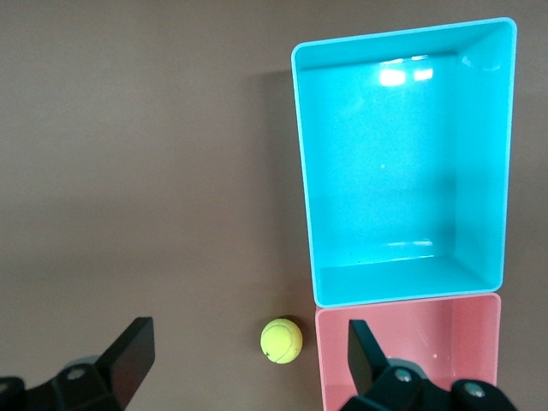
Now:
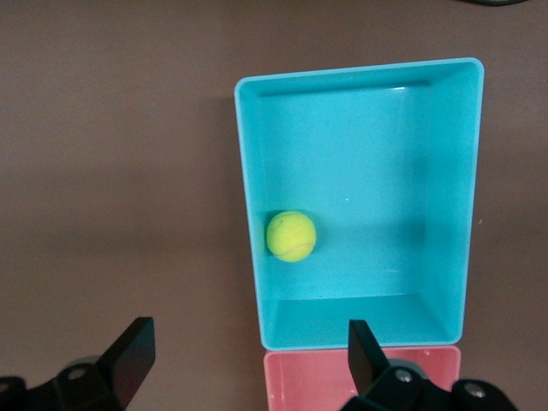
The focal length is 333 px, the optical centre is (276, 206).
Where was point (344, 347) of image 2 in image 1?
[392, 300]
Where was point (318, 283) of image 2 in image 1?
[356, 250]
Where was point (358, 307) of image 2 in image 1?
[395, 269]
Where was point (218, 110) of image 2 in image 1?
[262, 85]
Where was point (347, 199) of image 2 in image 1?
[382, 167]
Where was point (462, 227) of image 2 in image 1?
[499, 178]
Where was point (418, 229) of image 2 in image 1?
[449, 193]
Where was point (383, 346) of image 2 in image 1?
[428, 297]
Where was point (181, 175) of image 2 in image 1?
[225, 150]
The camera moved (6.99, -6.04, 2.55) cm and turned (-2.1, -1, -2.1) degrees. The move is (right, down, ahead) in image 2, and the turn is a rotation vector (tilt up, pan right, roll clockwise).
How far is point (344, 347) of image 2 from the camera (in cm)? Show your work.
In image 1: (392, 300)
Lens distortion: small
With the camera's turn undone = (392, 300) rotated by (2.1, 1, 2.1) degrees = (394, 292)
Parallax in y = 292 − 347 = -55 px
Pixels from centre = 292 − 206 = 86 px
Depth = (focal length × move down − pixels from centre × move ahead) / parallax = (333 × (-6.04) − 86 × 2.55) / (-55) = (-2011.32 − 219.3) / (-55) = -2230.62 / (-55) = 40.6 cm
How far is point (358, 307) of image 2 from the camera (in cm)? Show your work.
In image 1: (395, 269)
Lens distortion: small
With the camera's turn undone = (395, 269) rotated by (2.1, 1, 2.1) degrees = (399, 261)
Parallax in y = 261 − 307 = -46 px
Pixels from centre = 261 − 206 = 55 px
Depth = (focal length × move down − pixels from centre × move ahead) / parallax = (333 × (-6.04) − 55 × 2.55) / (-46) = (-2011.32 − 140.25) / (-46) = -2151.57 / (-46) = 46.8 cm
